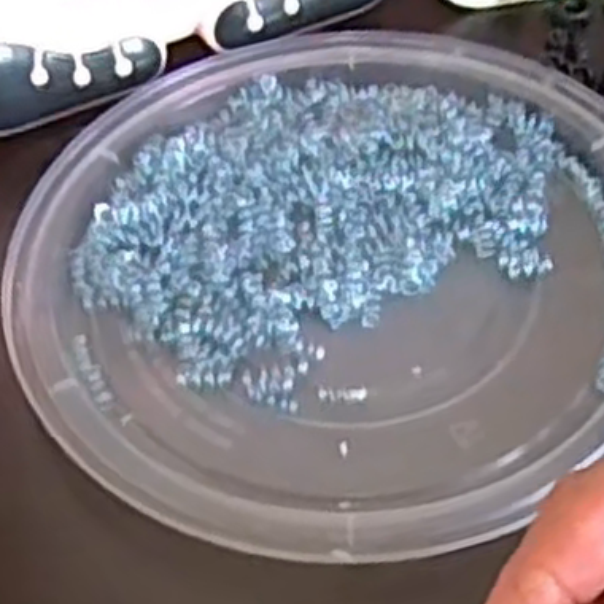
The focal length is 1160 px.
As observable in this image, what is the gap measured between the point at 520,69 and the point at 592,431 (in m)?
0.174

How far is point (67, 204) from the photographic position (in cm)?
44.0

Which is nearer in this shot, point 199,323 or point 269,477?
point 269,477

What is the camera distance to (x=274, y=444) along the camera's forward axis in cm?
37.4

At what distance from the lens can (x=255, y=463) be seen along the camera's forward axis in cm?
36.9

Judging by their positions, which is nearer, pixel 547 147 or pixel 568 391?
pixel 568 391

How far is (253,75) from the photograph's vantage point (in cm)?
48.7

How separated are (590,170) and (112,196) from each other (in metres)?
0.181

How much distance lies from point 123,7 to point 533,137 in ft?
0.561

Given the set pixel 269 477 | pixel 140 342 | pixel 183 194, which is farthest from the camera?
pixel 183 194

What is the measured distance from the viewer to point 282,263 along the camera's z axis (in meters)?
0.421

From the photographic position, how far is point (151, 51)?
0.486 metres

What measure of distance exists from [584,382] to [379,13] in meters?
0.213

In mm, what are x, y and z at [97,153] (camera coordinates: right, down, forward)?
(-79, -57, 457)

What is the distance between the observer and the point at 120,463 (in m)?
0.363

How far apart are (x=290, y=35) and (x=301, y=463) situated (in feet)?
0.687

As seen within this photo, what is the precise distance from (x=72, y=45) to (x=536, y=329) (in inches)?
8.48

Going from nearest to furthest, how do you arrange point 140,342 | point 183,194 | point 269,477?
point 269,477, point 140,342, point 183,194

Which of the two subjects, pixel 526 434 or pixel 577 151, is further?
pixel 577 151

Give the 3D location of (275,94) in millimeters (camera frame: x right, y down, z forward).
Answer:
(-10, -84, 481)

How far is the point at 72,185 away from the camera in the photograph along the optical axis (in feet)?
1.466

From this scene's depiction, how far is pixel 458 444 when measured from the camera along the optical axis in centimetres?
37.3

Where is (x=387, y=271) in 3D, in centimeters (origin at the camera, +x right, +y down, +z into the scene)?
(3.0, -1.1, 41.5)
